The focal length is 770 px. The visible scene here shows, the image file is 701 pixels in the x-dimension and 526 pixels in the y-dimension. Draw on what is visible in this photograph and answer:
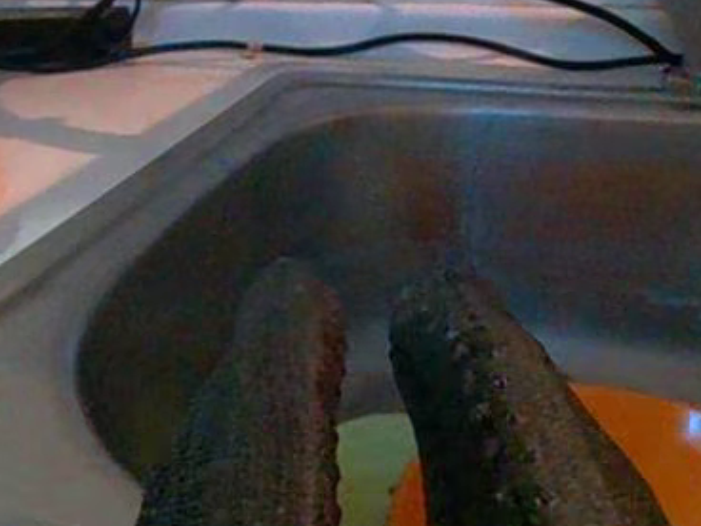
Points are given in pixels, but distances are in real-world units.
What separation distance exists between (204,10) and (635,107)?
31.7 centimetres

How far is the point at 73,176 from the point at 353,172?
0.17m

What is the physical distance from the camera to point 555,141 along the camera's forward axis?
1.506 ft

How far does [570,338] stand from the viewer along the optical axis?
499mm

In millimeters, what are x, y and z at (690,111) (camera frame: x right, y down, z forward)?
(195, -87, 443)

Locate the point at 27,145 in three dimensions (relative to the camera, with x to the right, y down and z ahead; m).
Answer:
(-0.171, -0.062, 0.396)

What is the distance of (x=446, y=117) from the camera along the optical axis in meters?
0.46

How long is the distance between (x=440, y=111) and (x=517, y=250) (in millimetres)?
101

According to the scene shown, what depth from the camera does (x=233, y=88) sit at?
1.613 ft

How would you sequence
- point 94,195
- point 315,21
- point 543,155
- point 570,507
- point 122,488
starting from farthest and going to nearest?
point 315,21 > point 543,155 > point 94,195 > point 122,488 > point 570,507

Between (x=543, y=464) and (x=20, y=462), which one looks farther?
(x=20, y=462)

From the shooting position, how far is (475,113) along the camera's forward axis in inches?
18.20

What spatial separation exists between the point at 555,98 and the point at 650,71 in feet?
0.26

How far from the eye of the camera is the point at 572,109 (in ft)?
1.49

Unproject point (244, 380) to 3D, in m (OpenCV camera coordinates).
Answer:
(-0.011, 0.012, 0.075)

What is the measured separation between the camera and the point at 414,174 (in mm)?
470

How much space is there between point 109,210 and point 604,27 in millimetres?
353

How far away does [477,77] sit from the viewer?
1.643 ft

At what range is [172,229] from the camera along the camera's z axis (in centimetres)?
31.4

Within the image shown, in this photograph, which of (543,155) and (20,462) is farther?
(543,155)

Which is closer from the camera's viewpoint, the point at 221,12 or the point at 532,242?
the point at 532,242

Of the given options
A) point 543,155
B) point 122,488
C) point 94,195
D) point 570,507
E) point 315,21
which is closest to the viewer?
point 570,507

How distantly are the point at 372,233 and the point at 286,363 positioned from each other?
396 millimetres
